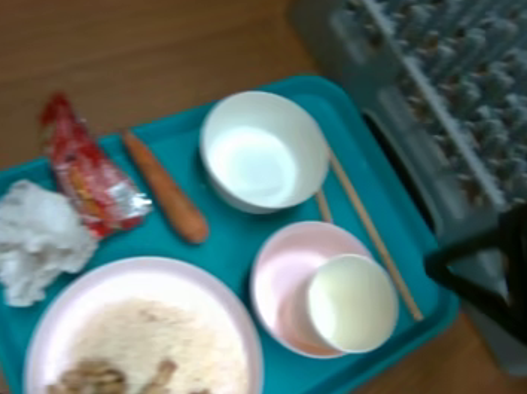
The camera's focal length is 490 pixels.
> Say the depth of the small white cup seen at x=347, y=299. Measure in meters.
About 0.385 m
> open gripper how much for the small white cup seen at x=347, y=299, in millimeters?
About 81 mm
